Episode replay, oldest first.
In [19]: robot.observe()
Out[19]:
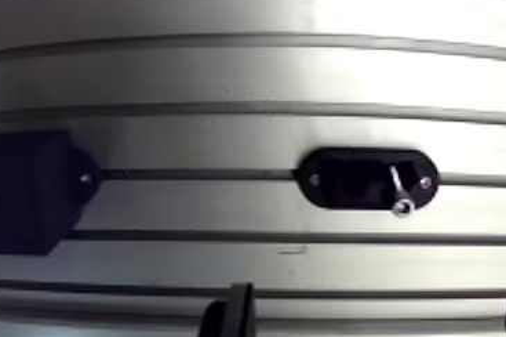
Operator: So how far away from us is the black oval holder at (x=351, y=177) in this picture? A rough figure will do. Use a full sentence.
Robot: The z-distance from the camera to the black oval holder at (x=351, y=177) is 376 mm.
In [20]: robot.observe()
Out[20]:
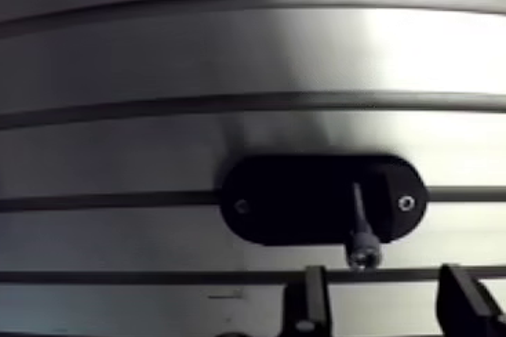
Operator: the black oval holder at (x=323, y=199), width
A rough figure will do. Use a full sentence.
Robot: The black oval holder at (x=323, y=199) is roughly 44 mm across.
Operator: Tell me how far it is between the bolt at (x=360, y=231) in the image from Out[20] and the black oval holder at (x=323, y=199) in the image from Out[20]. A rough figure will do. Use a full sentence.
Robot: From the bolt at (x=360, y=231) in the image from Out[20] to the black oval holder at (x=323, y=199) in the image from Out[20] it is 33 mm.
